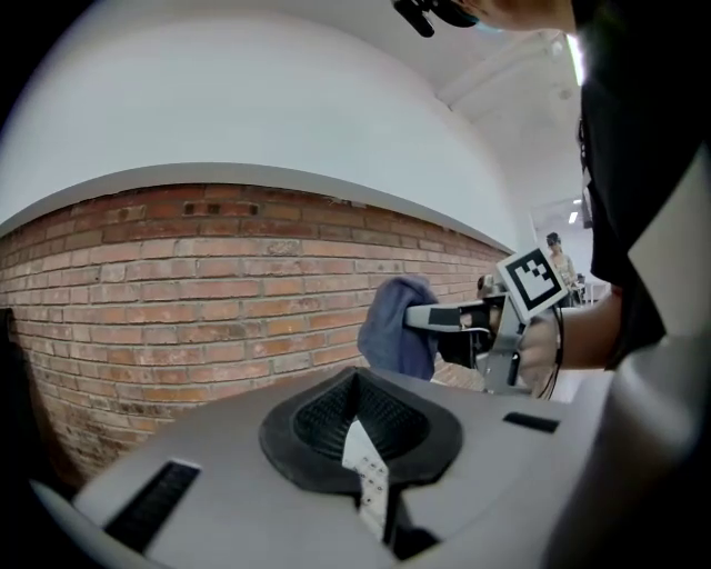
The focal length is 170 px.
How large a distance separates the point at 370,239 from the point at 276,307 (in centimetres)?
41.5

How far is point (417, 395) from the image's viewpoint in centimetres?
7.0

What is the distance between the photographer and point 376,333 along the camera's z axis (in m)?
0.226

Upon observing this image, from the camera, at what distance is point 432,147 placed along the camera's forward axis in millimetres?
667

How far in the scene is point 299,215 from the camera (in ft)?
1.652

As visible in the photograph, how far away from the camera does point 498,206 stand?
113.7 centimetres

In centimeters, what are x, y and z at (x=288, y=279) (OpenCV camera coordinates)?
(-19.9, -1.4, 48.0)

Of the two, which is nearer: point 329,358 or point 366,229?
point 329,358

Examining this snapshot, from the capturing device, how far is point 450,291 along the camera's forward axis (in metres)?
0.904

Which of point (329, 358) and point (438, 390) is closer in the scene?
point (438, 390)

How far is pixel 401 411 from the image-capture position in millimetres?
64

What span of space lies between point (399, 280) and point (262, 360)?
44.8cm

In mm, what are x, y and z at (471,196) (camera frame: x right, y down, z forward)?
(718, -545, 843)

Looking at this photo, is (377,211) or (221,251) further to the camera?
(377,211)

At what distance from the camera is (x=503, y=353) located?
0.455 feet

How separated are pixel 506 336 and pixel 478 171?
1.456m

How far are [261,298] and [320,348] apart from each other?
240mm

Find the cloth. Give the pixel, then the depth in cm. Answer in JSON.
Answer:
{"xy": [397, 323], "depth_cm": 21.5}
